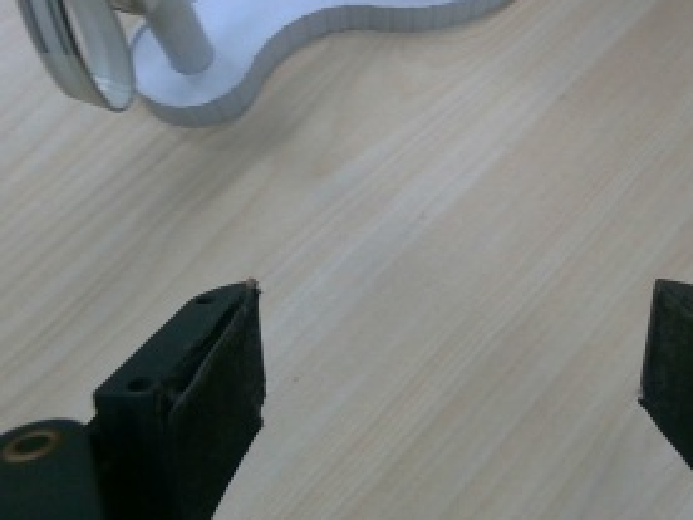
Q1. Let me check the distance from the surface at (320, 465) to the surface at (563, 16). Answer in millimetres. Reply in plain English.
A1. The Euclidean distance from the surface at (320, 465) to the surface at (563, 16) measures 238 mm.

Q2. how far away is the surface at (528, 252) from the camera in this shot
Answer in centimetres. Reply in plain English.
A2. The surface at (528, 252) sits 22.5 cm from the camera.

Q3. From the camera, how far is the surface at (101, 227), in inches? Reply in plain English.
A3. The distance between the lens and the surface at (101, 227) is 9.8 in.

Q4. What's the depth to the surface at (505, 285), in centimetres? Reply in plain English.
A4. Looking through the camera, the surface at (505, 285) is about 22.2 cm away.

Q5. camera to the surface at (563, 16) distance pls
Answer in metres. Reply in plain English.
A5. The surface at (563, 16) appears at a camera distance of 0.263 m.

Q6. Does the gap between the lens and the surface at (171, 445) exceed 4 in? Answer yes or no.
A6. No

